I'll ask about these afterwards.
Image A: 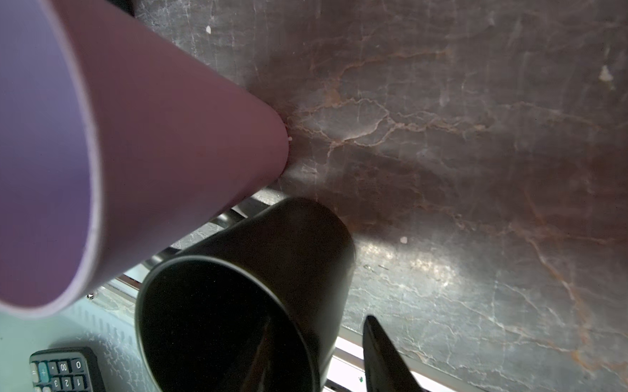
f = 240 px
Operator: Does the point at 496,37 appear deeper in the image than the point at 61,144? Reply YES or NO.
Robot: YES
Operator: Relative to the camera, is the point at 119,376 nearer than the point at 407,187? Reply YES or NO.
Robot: NO
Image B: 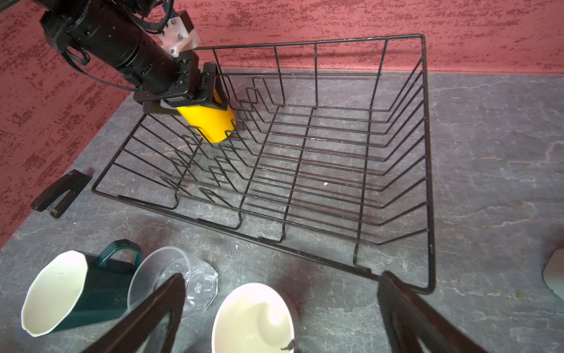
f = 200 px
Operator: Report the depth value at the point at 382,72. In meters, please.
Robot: ~0.438 meters
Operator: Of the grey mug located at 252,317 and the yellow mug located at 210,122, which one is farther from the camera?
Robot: the yellow mug
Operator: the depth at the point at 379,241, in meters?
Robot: ~0.291 meters
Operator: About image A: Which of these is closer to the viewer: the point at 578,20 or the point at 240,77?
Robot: the point at 578,20
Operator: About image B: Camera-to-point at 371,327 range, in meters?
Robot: ~0.248 meters
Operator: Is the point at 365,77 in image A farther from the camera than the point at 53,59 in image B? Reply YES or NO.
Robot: NO
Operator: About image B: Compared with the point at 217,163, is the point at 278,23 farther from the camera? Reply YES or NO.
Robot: YES
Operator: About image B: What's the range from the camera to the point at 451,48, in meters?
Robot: ~0.390 meters
